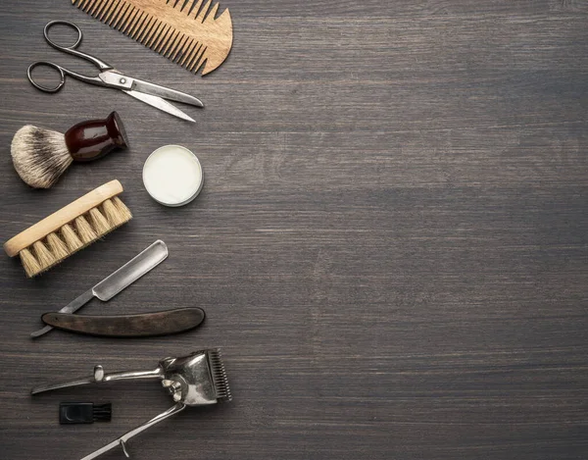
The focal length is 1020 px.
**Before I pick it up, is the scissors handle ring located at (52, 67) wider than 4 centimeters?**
No.

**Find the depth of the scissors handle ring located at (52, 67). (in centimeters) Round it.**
95 centimeters.

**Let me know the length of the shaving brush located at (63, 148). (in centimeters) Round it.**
10 centimeters.

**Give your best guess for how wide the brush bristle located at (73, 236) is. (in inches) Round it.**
1 inch.

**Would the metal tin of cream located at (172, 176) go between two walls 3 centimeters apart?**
No.

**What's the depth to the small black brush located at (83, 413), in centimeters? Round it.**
92 centimeters.

